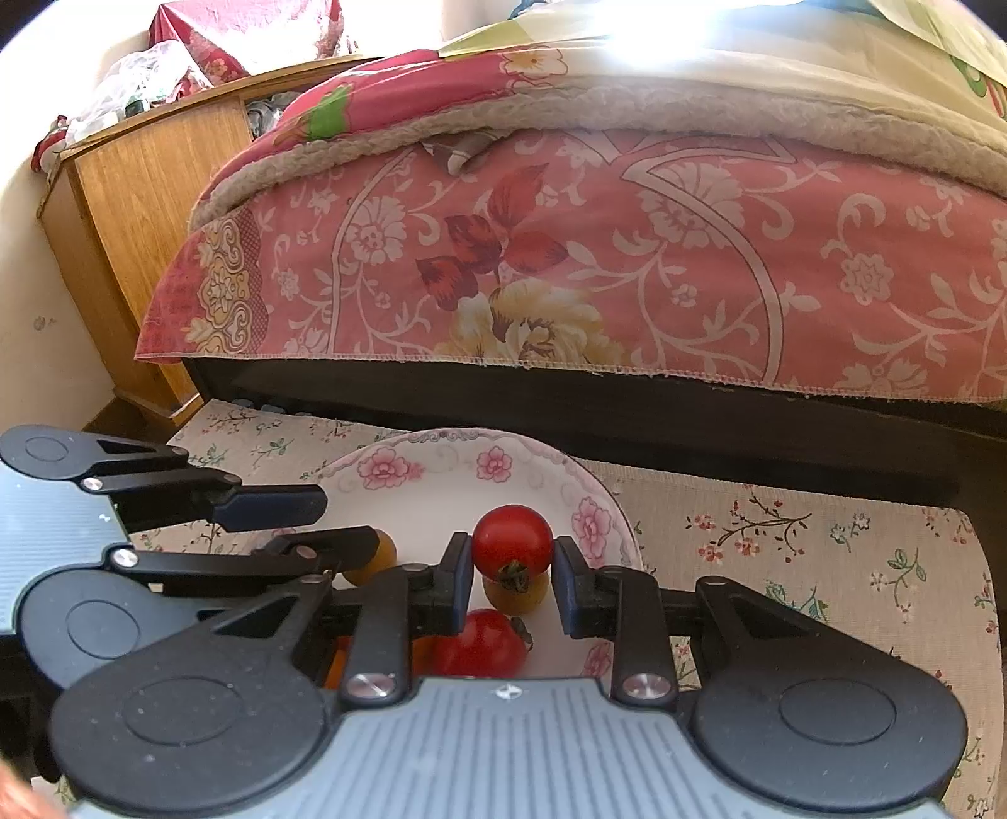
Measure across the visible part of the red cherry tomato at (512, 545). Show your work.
Actual size ≈ 2.4 cm
Edge pixels: (490, 579), (534, 512)
Apparent size = sqrt((534 - 490)^2 + (579 - 512)^2) = 80 px
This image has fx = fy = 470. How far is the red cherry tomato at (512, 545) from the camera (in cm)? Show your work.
Depth = focal length * actual size / apparent size = 470 * 2.4 / 80 = 14.1 cm
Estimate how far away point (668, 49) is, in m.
0.135
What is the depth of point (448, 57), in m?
0.173
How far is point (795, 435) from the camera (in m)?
0.187
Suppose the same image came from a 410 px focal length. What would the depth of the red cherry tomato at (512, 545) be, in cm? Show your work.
Depth = focal length * actual size / apparent size = 410 * 2.4 / 80 = 12.3 cm
